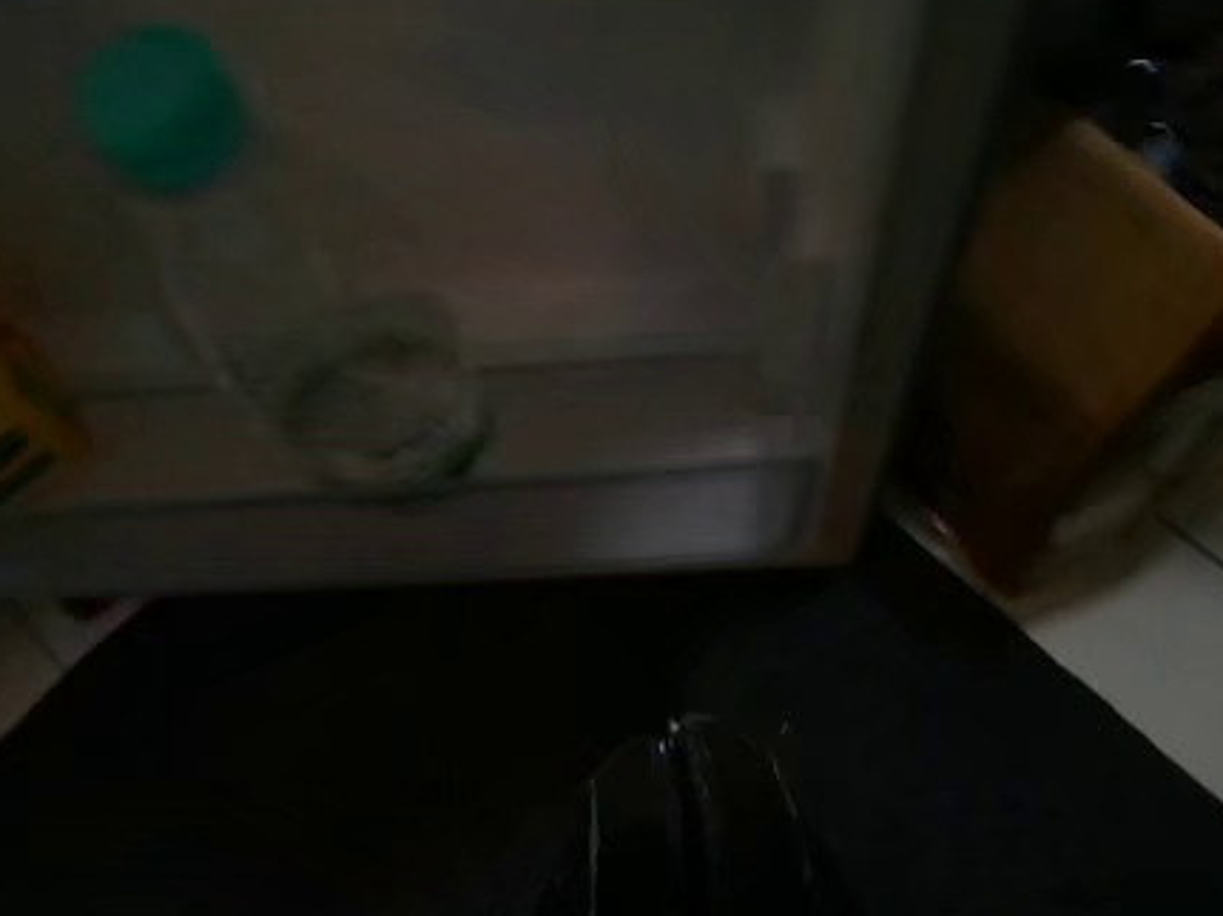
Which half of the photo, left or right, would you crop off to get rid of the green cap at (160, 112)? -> left
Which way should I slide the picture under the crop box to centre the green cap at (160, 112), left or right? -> right
